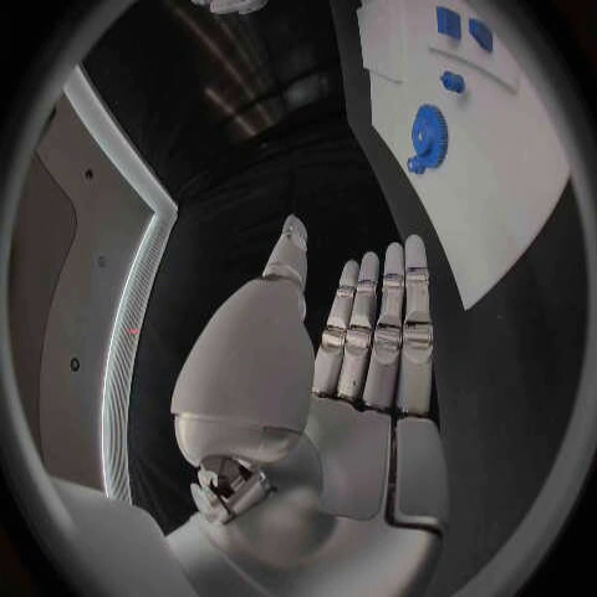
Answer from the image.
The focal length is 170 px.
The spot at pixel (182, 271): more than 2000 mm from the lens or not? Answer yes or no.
no
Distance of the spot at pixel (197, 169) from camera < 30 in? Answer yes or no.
no
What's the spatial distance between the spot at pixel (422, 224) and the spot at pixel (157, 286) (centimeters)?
179.1 cm
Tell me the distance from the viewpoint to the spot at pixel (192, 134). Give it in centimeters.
97.4 cm
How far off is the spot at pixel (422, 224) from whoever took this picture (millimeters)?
204 mm
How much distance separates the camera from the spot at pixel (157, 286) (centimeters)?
120.4 cm
